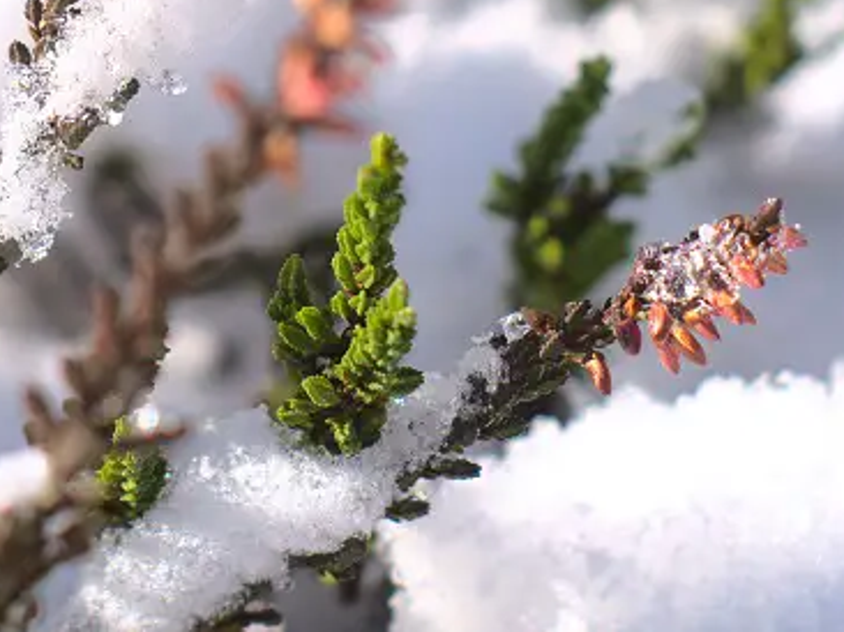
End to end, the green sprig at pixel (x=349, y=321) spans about 2.4cm.
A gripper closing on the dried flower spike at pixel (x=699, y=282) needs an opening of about 0.7cm.
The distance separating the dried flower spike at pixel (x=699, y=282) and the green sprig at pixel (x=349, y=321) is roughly 2.7cm.
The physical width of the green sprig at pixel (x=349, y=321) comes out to 1.1cm.
